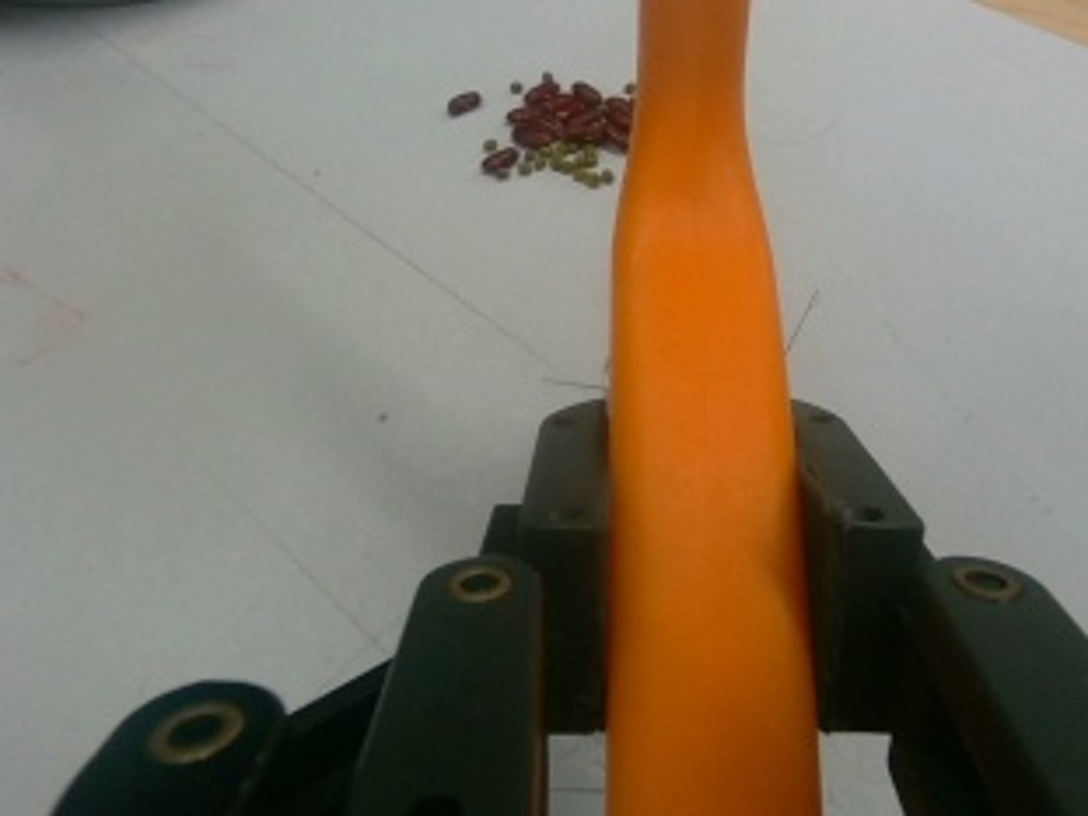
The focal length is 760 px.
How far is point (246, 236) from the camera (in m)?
0.264
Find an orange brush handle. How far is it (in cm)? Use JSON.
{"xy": [715, 761], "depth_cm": 7.5}
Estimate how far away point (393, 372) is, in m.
0.235
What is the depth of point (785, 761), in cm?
7.5
